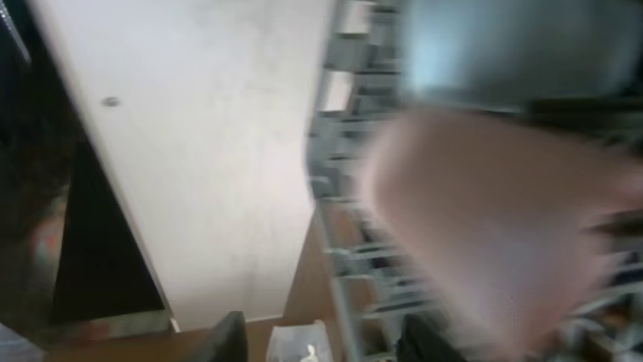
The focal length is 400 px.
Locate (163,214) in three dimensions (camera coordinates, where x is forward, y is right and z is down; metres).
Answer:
(0.757, -0.305, 0.065)

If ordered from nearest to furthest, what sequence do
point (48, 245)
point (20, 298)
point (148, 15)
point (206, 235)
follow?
point (148, 15) → point (206, 235) → point (20, 298) → point (48, 245)

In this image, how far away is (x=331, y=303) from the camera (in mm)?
779

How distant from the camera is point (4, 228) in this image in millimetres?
2573

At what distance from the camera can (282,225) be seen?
891 millimetres

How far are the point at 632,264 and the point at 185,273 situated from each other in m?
0.954

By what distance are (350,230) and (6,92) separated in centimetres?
301.3

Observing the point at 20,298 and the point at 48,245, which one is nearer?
the point at 20,298

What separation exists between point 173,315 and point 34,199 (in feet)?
6.914

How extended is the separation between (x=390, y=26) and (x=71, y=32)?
13.92 inches

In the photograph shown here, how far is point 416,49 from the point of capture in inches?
7.38

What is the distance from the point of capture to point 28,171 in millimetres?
2713

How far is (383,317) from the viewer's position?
1.185 feet

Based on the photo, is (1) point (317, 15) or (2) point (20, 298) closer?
(1) point (317, 15)

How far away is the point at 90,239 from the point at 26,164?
1.872m

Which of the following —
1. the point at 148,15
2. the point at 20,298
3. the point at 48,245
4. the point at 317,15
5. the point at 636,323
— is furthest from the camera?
the point at 48,245

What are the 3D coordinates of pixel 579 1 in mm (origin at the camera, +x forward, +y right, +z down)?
(157, 102, -71)

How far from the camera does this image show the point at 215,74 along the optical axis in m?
0.526

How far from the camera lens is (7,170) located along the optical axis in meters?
2.658

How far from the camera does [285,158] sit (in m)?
0.699

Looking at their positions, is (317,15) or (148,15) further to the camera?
(317,15)

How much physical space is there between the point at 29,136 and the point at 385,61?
319.9cm

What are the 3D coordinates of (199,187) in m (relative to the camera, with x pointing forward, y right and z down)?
(0.714, -0.220, 0.012)
